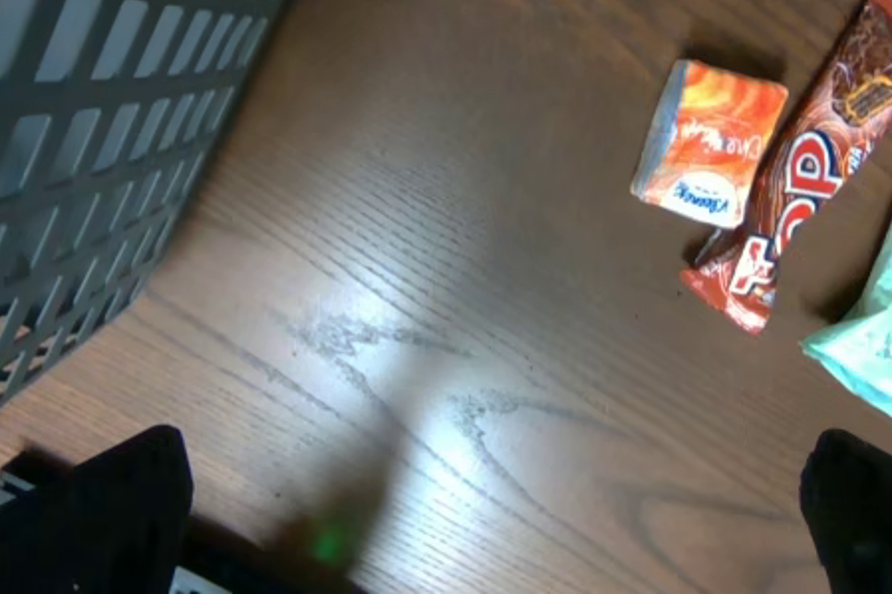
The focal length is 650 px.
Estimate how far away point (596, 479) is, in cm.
39.2
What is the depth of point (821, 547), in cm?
9.2
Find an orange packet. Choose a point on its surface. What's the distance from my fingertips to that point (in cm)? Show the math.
Where the fingertips would meet: at (484, 465), depth ≈ 9.5 cm
Orange packet: at (718, 110), depth ≈ 30.9 cm
Ahead = object depth - fingertip depth = 30.9 - 9.5 = 21.4 cm
Right of the fingertips ≈ 11.0 cm
Down from the fingertips ≈ -9.4 cm
Distance = √(ahead² + right² + down²) = √(21.4² + 11.0² + (-9.4)²) = 25.8 cm
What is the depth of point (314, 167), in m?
0.362
